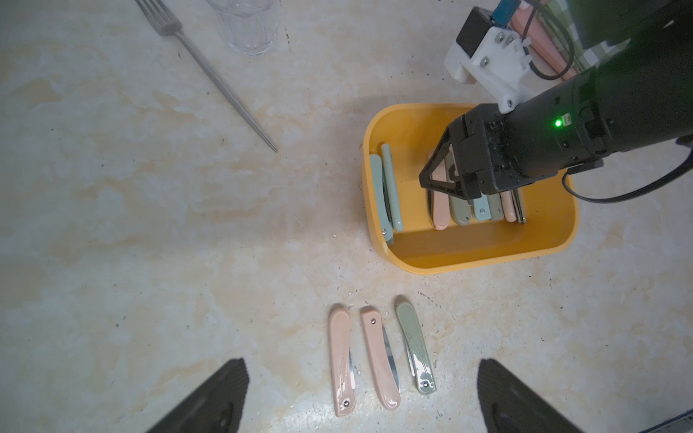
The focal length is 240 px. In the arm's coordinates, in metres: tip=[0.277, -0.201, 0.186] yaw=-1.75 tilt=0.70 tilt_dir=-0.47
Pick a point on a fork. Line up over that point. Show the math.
Fork: pixel (167, 24)
Spot straight below the gripper: (313, 305)
Gap right in the picture ≈ -0.171 m
Gap up in the picture ≈ 0.290 m
Picture right, in the arm's axes = (cos(yaw), sin(yaw)) = (cos(-1.75), sin(-1.75)) = (-0.178, -0.984)
Picture up, in the arm's axes = (-sin(yaw), cos(yaw)) = (0.984, -0.178)
Move = gap right × picture right + gap up × picture up = -0.171 × (-0.178, -0.984) + 0.290 × (0.984, -0.178) = (0.316, 0.117) m
Target = tip + move = (0.277, -0.201) + (0.316, 0.117) = (0.593, -0.084) m
Length of the move = √(0.316² + 0.117²) = 0.337 m
Lined up already (within 0.02 m)? 0.337 ≥ 0.02, so no
